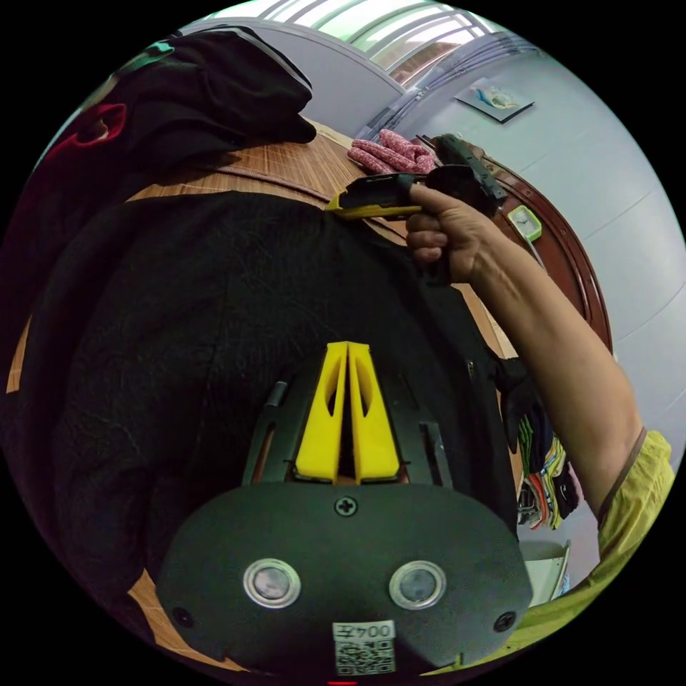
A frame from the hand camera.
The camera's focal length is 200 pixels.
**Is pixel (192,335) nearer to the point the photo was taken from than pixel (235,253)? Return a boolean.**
true

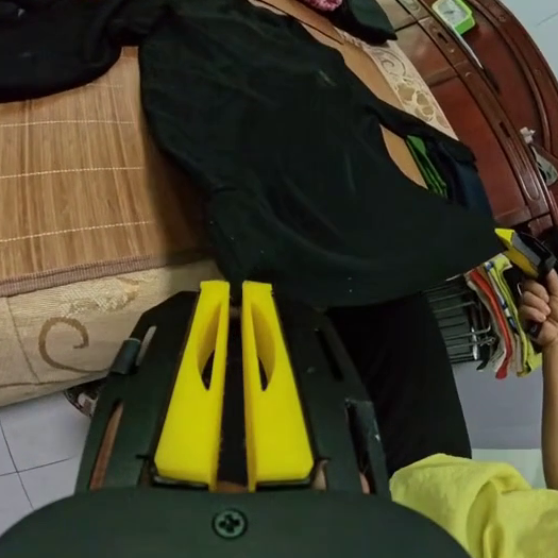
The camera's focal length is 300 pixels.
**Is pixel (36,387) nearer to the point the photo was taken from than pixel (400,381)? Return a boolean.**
true

